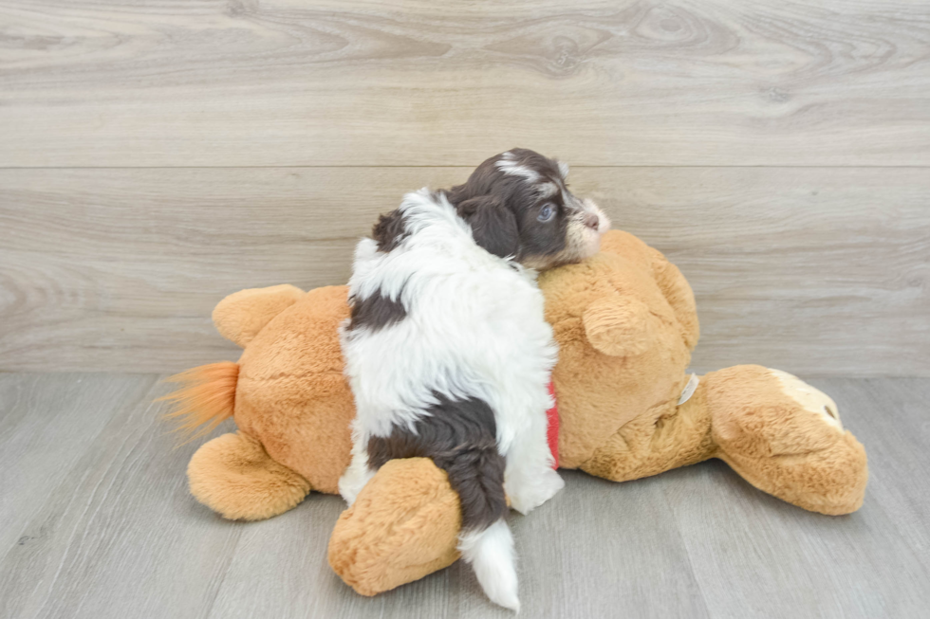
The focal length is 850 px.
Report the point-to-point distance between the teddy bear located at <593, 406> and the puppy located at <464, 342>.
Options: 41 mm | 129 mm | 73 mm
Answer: 129 mm
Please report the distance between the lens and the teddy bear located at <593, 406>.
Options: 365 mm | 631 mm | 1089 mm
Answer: 631 mm
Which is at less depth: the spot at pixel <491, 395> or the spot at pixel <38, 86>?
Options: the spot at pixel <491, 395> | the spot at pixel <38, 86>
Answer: the spot at pixel <491, 395>
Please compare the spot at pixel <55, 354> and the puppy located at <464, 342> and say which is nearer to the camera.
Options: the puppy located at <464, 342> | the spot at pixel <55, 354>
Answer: the puppy located at <464, 342>
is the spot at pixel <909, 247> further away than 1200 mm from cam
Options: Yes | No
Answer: No
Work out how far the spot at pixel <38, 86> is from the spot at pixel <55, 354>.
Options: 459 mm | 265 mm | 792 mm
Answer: 265 mm
